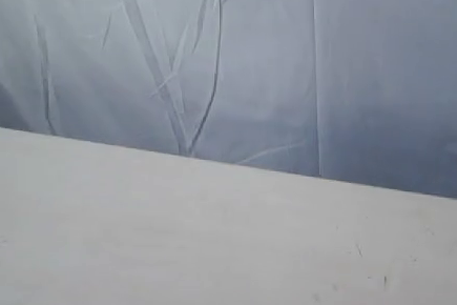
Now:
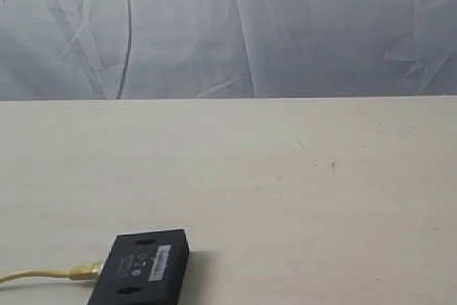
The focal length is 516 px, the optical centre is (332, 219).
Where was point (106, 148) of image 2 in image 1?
[186, 221]
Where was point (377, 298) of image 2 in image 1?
out of view
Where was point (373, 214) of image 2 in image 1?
out of view
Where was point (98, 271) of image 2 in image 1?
out of view
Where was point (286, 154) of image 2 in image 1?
[344, 257]
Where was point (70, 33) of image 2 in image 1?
[160, 79]
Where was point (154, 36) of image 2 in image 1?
[236, 94]
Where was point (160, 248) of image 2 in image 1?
out of view
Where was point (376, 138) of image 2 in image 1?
[428, 251]
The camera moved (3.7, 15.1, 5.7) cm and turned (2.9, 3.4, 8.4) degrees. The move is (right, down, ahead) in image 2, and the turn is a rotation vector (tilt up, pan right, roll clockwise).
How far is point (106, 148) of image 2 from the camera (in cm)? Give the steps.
In image 1: (186, 221)
Lens distortion: small
Without the rotation = (186, 221) rotated by (-2.9, -3.4, -8.4) degrees = (156, 271)
Disparity in y = 271 - 148 = 123 px
Pixels from centre = 271 - 219 = 52 px
Depth = (focal length · move down - pixels from centre · move ahead) / disparity = (516 · 15.1 - 52 · 5.7) / 123 = (7791.6 - 296.4) / 123 = 7495.2 / 123 = 60.9 cm
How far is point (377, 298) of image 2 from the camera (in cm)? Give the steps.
In image 1: out of view, so can't triangulate
Estimated depth ≈ 37.8 cm
